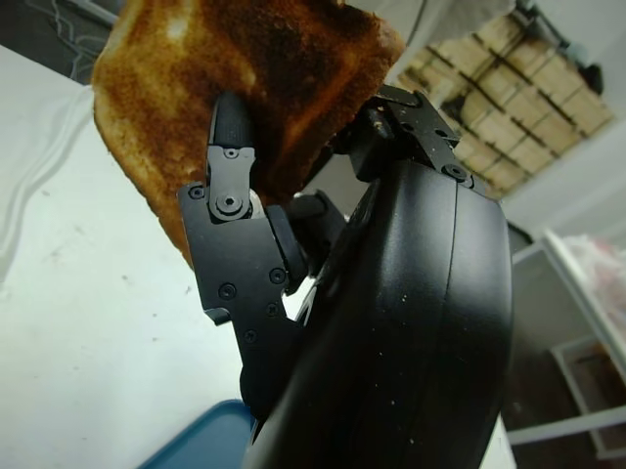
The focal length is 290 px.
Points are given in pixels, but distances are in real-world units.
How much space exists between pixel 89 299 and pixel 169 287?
0.066m

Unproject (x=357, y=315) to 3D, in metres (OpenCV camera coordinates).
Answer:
(0.011, 0.017, 0.056)

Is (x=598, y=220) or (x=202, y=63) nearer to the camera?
(x=202, y=63)

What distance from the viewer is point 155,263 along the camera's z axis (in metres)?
0.301

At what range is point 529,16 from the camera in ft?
7.440

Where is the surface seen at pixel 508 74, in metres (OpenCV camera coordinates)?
(1.928, -1.451, 2.721)

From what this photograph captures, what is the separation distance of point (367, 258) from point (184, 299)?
27.6 cm

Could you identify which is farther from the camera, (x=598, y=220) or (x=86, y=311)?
(x=598, y=220)

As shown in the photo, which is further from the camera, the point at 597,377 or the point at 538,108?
the point at 538,108

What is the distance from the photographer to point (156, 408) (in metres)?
0.230

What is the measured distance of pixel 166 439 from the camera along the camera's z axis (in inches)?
8.74

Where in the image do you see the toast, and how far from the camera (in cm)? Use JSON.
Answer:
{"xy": [181, 83], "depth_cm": 10.4}

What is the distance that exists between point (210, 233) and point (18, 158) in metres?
0.349

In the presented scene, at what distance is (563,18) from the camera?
238.5 centimetres

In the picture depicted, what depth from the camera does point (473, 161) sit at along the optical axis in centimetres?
336.9

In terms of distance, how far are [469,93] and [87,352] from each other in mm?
3593

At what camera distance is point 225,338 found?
11.49 inches

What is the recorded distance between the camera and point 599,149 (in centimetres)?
288.6
